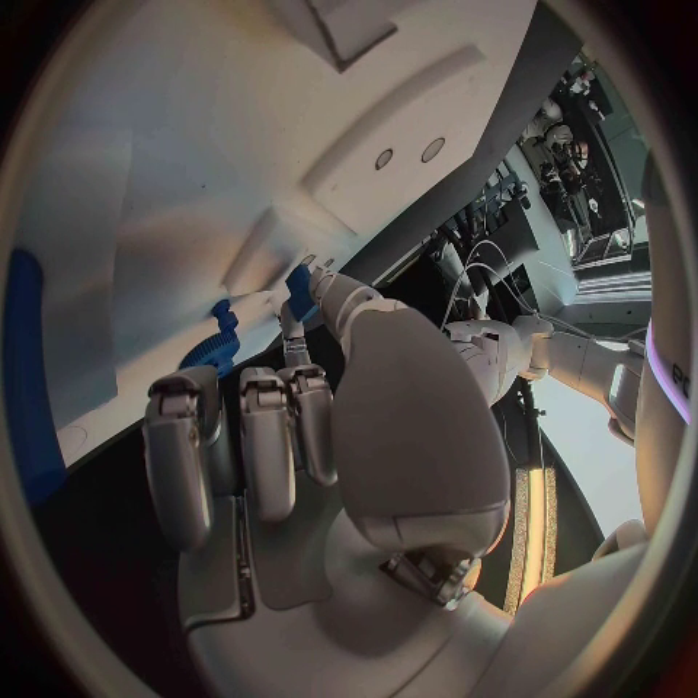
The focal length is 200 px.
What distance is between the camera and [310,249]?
132 millimetres

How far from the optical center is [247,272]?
101 mm

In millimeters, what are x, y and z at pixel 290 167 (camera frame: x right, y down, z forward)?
(-23, -61, 68)

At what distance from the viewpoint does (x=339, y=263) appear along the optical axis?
7.98 inches

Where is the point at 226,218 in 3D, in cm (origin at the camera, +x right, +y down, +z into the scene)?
(-4.8, -4.3, 6.6)

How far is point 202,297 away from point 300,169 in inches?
3.07

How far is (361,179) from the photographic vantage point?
9.5cm

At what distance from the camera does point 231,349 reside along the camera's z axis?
0.535 feet

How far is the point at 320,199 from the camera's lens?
0.296 ft

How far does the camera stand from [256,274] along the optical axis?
0.11 meters

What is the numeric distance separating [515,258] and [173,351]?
153.3 centimetres

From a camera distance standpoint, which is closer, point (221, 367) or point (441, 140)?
point (441, 140)

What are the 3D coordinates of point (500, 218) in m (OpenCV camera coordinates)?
(1.064, -0.704, 0.969)

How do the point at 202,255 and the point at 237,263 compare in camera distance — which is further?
the point at 237,263

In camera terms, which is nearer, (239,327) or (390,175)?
(390,175)

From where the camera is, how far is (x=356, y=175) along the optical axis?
89 mm

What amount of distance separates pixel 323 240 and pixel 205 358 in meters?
0.12

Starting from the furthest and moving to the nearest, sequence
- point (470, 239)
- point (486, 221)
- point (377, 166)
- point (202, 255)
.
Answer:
point (486, 221) > point (470, 239) > point (377, 166) > point (202, 255)

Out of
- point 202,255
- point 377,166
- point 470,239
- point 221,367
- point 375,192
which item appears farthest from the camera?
point 470,239

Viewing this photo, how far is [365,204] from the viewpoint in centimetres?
12.5

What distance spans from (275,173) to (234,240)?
3.3 cm

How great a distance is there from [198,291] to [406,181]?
0.506 ft

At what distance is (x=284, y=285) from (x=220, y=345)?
68 mm
